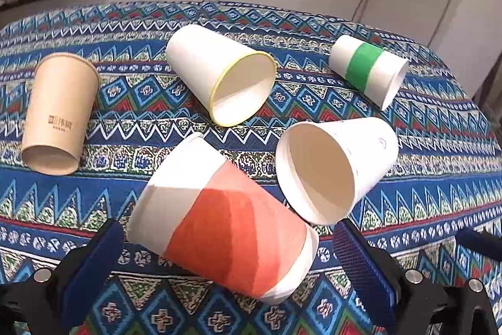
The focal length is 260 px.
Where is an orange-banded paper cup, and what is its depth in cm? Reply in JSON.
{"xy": [200, 213], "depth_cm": 11.7}
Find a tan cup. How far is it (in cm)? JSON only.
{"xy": [67, 82], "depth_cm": 17.7}
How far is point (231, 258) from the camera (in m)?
0.116
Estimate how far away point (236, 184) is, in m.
0.129
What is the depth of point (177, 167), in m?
0.121
